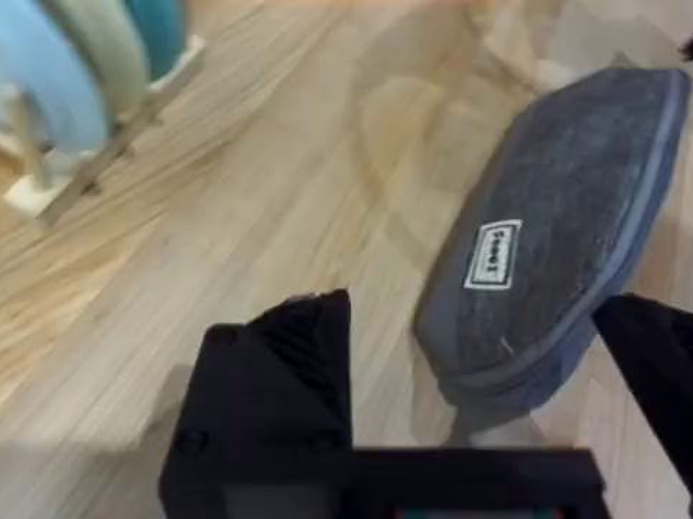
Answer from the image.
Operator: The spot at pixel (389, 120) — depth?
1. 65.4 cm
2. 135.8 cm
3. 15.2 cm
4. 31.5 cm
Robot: 4
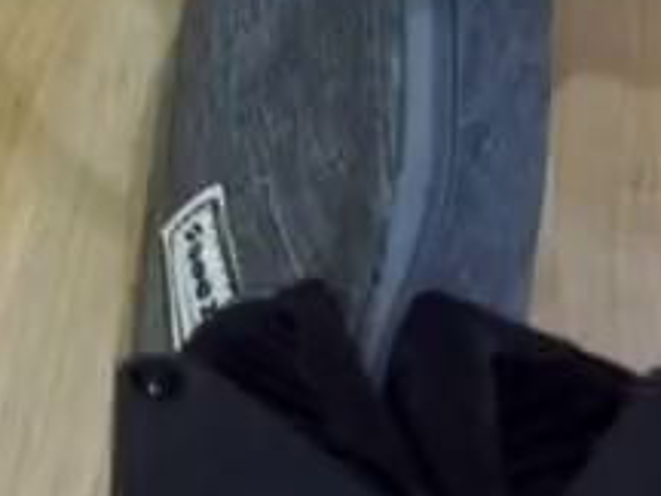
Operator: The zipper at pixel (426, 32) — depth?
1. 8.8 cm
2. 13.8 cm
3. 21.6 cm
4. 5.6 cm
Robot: 3
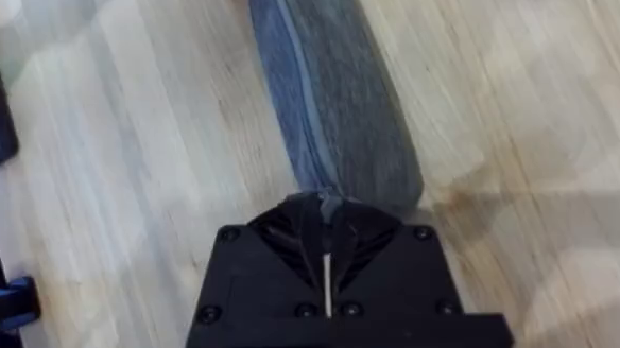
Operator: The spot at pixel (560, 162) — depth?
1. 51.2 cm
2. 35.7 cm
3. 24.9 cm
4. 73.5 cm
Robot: 3
